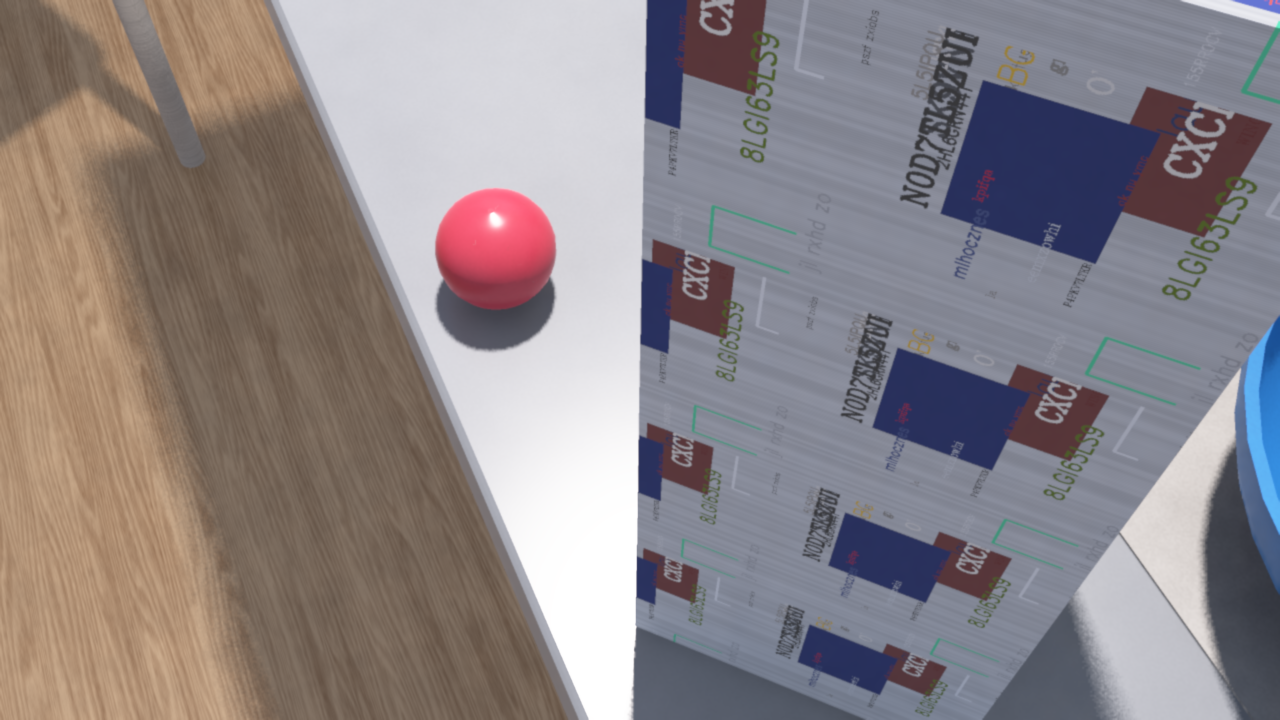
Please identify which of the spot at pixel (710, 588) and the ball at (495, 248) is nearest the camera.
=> spot at pixel (710, 588)
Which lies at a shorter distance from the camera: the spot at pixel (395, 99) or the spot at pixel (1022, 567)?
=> spot at pixel (1022, 567)
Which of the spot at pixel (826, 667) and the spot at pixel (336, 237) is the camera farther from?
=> spot at pixel (336, 237)
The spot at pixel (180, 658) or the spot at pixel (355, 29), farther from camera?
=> spot at pixel (180, 658)
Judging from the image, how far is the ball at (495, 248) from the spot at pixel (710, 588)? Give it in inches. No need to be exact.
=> 4
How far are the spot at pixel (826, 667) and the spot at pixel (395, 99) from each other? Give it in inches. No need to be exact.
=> 8
